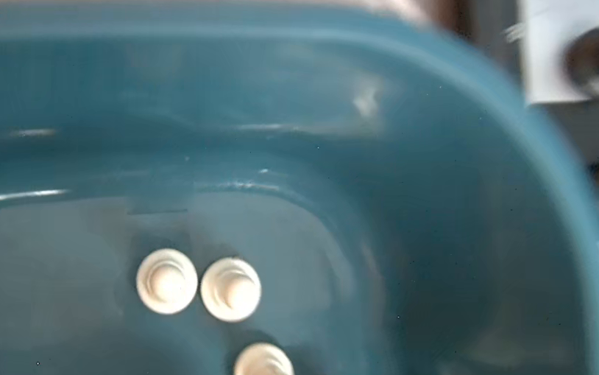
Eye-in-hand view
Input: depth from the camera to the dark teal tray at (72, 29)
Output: Roughly 0.070 m.
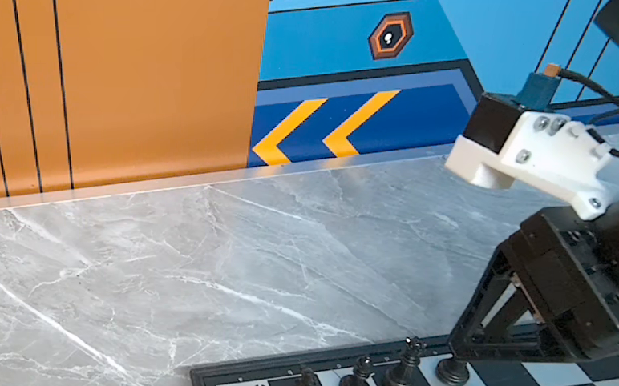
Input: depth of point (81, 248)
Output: Roughly 0.465 m.
